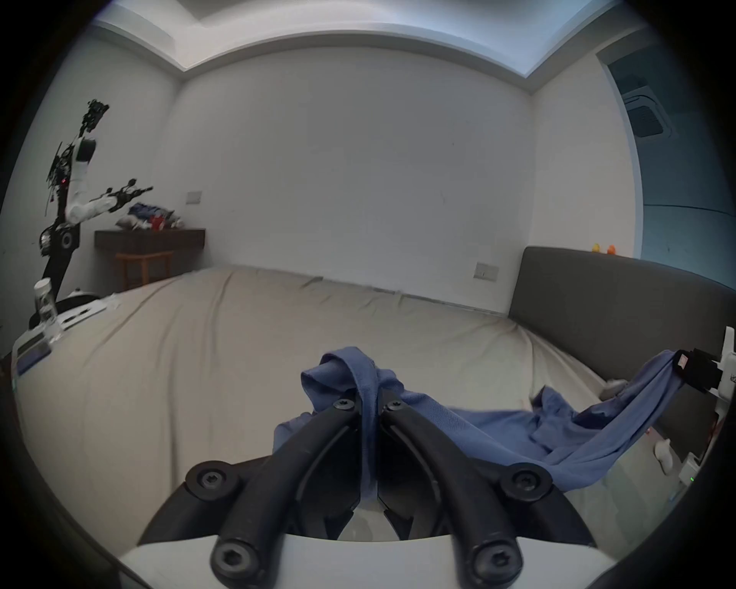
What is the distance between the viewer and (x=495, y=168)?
1119mm

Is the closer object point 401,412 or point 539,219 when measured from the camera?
point 401,412

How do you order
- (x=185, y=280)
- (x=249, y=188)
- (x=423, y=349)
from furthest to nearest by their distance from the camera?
1. (x=249, y=188)
2. (x=185, y=280)
3. (x=423, y=349)

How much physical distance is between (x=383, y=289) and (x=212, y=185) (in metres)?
1.456

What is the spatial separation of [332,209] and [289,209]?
11.05 inches

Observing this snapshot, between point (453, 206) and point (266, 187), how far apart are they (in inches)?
46.89

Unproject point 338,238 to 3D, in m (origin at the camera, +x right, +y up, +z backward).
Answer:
(-0.180, 0.344, -1.283)

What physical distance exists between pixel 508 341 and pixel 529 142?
4.733 ft

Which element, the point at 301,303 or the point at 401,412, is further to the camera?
the point at 301,303

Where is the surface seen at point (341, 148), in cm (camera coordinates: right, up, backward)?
(-16.4, 90.2, -114.0)

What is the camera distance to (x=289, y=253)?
131.3cm

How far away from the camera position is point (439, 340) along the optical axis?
28.63 inches

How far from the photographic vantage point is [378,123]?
108.8 centimetres

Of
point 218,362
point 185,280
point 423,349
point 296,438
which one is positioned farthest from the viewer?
point 185,280

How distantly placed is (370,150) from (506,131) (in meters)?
0.996

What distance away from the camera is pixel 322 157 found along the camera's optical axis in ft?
3.792

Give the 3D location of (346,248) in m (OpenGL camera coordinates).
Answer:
(-0.131, 0.286, -1.296)

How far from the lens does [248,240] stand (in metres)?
1.299

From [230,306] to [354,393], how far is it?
0.727 metres

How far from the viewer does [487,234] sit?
1.234 meters

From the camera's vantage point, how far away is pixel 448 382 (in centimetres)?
48.1

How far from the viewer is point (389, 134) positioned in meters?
1.108

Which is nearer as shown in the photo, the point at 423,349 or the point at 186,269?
the point at 423,349
